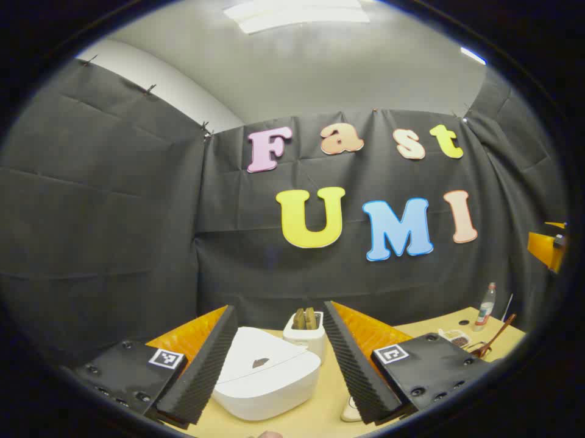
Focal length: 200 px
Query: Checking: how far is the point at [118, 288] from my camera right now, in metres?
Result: approx. 0.555 m
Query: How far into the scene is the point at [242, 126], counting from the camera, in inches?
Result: approx. 51.0 in
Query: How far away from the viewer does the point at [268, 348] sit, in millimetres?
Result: approx. 380 mm
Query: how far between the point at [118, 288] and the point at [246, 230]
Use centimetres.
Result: approx. 77.2 cm
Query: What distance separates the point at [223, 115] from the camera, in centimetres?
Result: approx. 254.6 cm
